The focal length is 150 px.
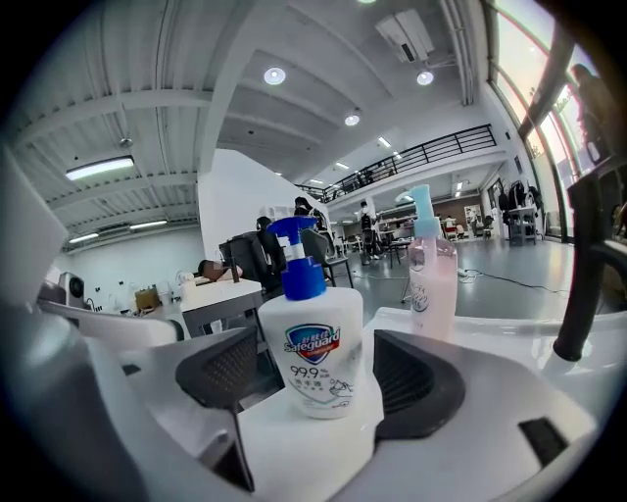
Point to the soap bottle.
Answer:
(314, 343)

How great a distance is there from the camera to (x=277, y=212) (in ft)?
12.744

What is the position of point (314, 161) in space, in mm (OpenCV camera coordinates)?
(97, -5265, 7196)

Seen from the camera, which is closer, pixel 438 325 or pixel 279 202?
pixel 438 325

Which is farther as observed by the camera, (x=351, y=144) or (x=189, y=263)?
(x=351, y=144)

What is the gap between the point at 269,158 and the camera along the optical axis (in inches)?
260.56

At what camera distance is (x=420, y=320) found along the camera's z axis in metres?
0.134

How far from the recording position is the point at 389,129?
467.1cm

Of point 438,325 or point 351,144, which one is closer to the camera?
point 438,325

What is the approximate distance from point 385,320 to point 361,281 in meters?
1.965

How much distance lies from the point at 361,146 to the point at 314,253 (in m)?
7.087

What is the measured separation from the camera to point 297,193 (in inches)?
176.67

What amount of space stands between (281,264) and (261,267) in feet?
1.567

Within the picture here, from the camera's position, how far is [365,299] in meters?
1.474

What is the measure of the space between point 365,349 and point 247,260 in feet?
7.706

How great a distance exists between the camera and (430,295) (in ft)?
0.405

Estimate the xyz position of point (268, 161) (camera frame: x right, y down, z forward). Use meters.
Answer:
(-2.313, -5.077, 6.773)

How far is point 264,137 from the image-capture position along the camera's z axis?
5.277 meters
